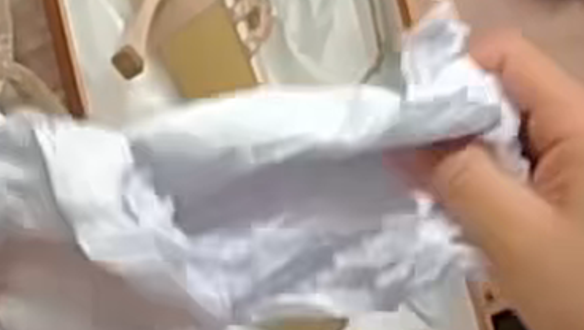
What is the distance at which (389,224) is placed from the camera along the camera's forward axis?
0.419 meters

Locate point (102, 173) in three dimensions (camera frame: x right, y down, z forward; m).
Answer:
(-0.056, 0.003, 0.371)

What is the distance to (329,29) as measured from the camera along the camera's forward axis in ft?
2.194

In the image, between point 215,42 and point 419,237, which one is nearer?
point 419,237

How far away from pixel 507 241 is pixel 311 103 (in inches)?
2.99

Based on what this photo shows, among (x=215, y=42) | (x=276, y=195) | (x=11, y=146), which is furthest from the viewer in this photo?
(x=215, y=42)

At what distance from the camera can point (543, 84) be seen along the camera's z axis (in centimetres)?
39.8

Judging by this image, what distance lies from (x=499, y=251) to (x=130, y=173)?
0.393ft

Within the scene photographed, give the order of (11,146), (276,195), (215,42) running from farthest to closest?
(215,42) > (276,195) > (11,146)

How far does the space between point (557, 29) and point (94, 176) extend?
42.0 centimetres

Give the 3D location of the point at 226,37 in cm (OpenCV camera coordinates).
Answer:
(-3.3, -6.4, 63.1)

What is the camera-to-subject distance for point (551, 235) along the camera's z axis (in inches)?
15.51

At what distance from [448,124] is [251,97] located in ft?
0.204

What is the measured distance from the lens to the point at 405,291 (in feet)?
1.294

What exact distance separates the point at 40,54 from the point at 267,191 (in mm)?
270

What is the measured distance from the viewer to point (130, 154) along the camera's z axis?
386 millimetres

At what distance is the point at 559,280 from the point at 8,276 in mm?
180

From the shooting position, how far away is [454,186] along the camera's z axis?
40.3 cm

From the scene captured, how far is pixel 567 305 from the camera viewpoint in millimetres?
399

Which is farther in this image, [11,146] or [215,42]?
[215,42]

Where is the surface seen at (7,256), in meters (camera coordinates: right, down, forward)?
(-0.096, 0.031, 0.416)

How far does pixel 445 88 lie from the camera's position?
38.8cm
